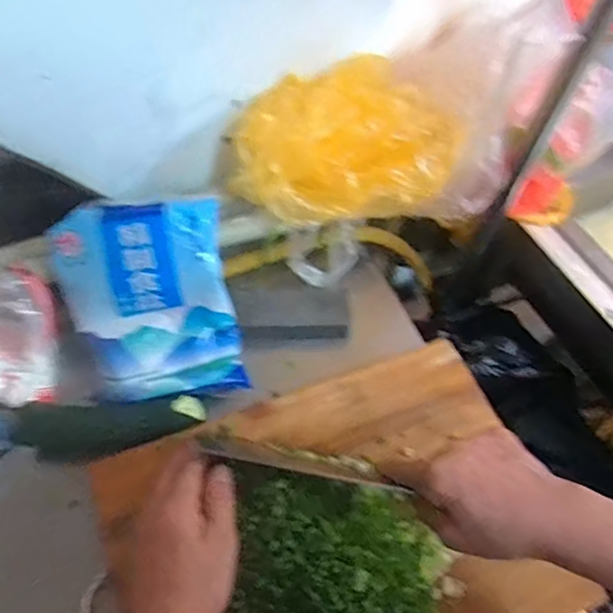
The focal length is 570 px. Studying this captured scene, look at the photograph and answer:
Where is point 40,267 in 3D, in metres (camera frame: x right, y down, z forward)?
(-0.231, -0.034, 0.497)

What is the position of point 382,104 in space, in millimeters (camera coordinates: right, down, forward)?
(67, -177, 500)

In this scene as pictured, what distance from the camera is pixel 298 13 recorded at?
1.664ft

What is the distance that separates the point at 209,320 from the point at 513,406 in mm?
436

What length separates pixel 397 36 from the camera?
0.581 meters

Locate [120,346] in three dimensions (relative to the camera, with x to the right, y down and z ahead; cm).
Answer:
(-16.6, 3.6, 51.0)

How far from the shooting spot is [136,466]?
48.9 cm

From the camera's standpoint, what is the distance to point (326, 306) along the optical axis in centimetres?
59.2

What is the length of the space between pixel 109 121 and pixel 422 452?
0.406m

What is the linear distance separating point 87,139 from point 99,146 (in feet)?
0.040

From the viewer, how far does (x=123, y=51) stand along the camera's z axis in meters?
0.457

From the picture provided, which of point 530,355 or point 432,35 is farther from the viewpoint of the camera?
point 530,355

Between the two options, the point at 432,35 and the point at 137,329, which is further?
the point at 432,35

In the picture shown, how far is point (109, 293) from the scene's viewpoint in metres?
0.503

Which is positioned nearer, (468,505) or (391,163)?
(468,505)

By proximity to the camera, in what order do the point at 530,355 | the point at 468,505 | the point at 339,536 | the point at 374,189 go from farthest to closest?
1. the point at 530,355
2. the point at 374,189
3. the point at 339,536
4. the point at 468,505

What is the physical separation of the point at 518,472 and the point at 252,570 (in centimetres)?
20.0

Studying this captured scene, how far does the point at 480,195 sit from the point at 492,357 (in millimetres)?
292

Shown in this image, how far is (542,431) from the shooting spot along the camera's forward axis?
0.722 meters

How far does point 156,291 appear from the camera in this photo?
509mm

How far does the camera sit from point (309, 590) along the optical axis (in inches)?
15.97

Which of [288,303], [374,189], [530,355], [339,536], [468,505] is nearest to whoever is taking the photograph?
[468,505]

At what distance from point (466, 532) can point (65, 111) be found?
451 millimetres
